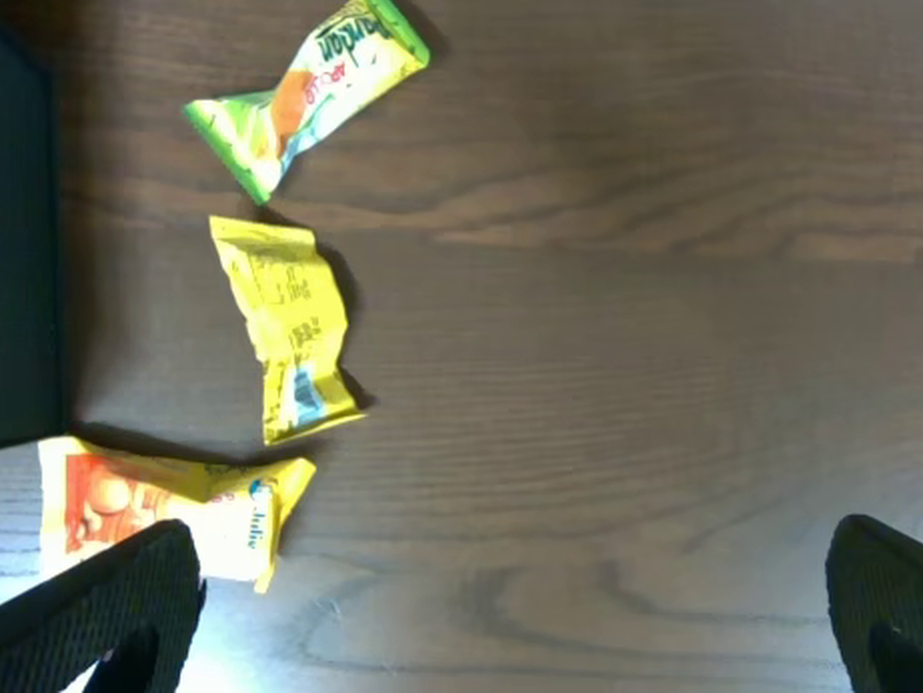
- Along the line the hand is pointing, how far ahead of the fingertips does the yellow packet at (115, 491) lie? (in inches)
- 6.2 inches
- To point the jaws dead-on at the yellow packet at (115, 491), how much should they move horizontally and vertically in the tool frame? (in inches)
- 6.8 inches left, 4.5 inches down
